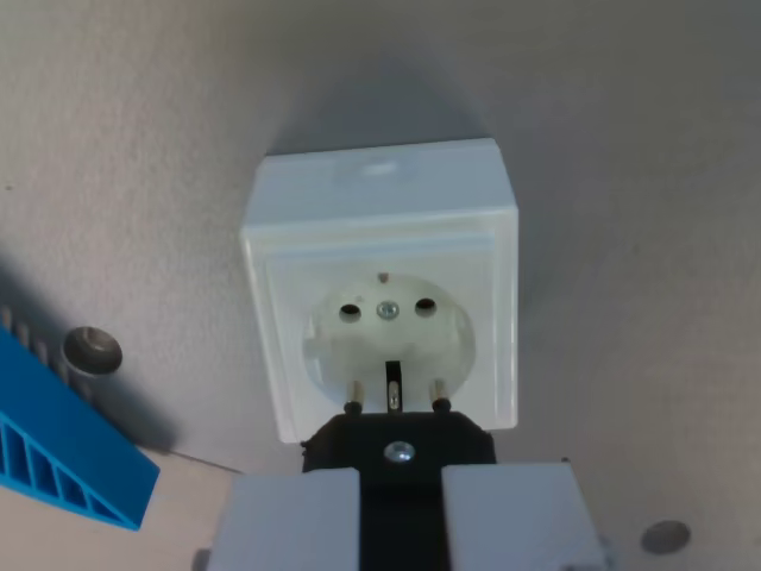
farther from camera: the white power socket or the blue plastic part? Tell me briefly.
It would be the blue plastic part.
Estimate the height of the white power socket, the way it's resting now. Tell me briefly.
It stands 0.051 m high.
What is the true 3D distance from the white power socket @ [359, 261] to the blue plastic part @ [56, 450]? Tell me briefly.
Approximately 0.113 m.
